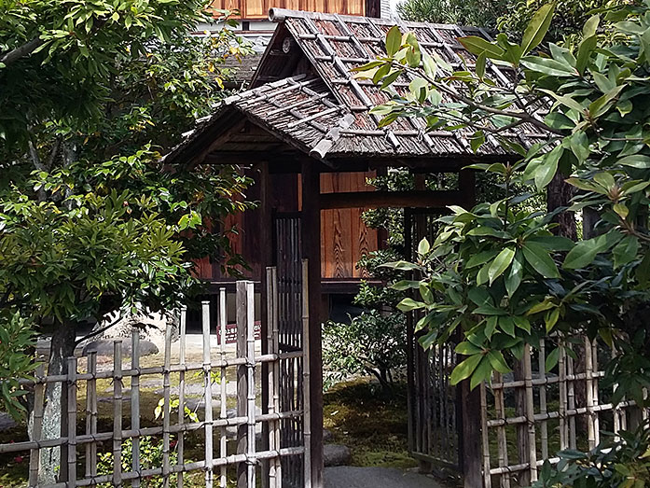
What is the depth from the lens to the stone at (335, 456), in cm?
750.4
